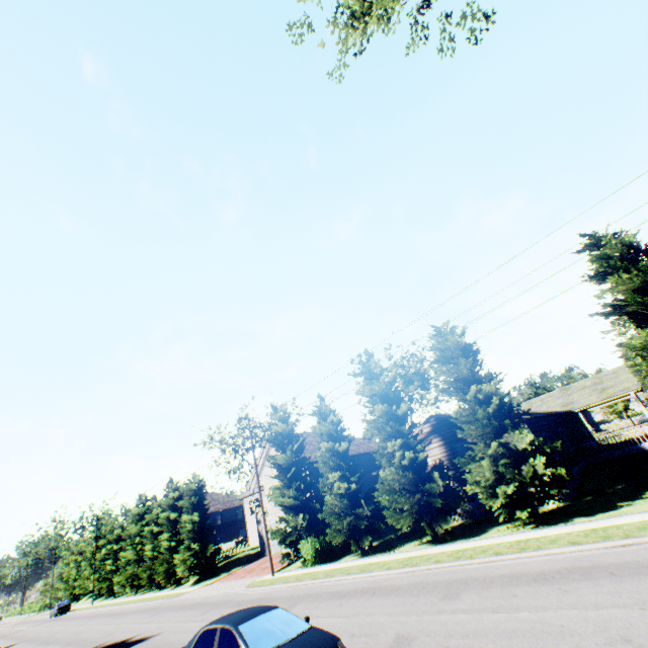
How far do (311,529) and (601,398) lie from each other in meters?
23.7

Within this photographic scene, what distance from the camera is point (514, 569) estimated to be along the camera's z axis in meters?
10.4

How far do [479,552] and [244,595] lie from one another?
15.0m

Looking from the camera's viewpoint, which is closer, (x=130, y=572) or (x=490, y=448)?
(x=490, y=448)

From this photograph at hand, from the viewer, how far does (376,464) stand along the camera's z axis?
3928 centimetres

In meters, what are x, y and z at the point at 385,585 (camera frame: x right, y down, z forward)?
(2.45, 10.48, 12.97)

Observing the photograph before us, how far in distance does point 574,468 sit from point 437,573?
14807mm

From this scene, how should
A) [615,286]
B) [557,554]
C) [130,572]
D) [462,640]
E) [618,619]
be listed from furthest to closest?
[130,572], [615,286], [557,554], [462,640], [618,619]

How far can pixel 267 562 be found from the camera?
98.9 ft

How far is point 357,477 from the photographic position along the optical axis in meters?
23.3

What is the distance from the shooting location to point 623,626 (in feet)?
19.5

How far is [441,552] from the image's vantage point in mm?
14891

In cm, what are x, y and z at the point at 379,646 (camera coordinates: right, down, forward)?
(138, 809, 812)

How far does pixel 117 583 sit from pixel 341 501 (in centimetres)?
4512

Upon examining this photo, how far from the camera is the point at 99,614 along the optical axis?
34.2 metres

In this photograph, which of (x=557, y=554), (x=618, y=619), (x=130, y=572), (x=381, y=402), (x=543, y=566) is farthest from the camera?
(x=130, y=572)

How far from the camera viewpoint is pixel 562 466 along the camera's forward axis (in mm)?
19609

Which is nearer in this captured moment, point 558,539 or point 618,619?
point 618,619

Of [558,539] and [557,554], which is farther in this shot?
[558,539]

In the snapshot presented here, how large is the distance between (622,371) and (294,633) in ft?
104

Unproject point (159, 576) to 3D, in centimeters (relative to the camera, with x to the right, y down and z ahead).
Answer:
(-1885, 2895, 3712)

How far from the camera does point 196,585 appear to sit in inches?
1231

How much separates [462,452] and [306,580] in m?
12.1
